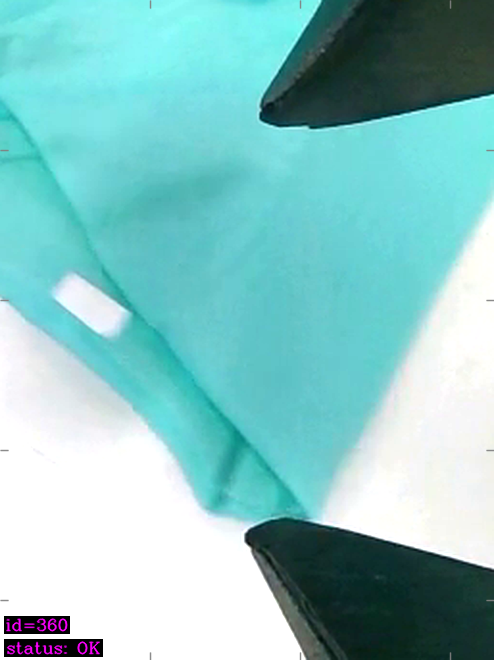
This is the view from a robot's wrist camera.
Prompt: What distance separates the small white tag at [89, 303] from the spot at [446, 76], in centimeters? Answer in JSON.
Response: {"value_cm": 19.5}

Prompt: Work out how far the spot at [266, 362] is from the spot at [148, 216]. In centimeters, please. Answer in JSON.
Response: {"value_cm": 7.5}

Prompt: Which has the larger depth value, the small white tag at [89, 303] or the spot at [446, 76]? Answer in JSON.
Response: {"value": "small white tag at [89, 303]"}

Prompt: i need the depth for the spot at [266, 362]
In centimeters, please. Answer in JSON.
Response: {"value_cm": 30.5}

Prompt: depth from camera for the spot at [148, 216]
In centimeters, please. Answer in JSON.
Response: {"value_cm": 30.0}

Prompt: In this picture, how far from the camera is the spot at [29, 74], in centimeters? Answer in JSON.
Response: {"value_cm": 29.3}

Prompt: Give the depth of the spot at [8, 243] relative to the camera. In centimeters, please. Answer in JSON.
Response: {"value_cm": 27.9}

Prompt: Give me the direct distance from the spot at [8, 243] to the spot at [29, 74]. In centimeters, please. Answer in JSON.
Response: {"value_cm": 7.2}

